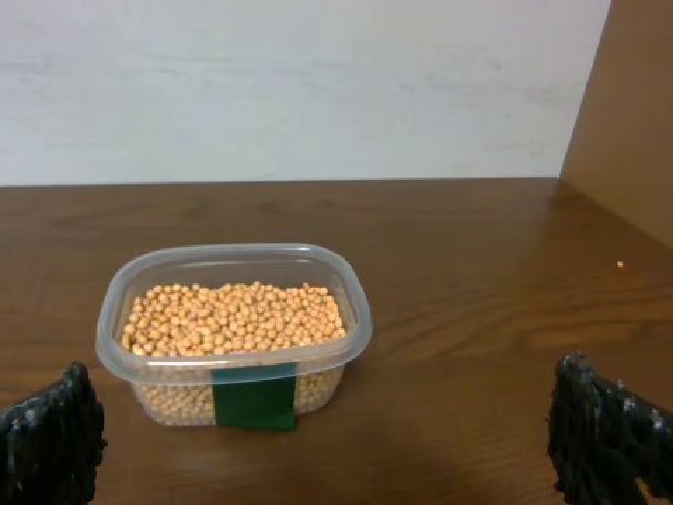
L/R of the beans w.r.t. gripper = Left.
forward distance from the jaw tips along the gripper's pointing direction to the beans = 17 centimetres.
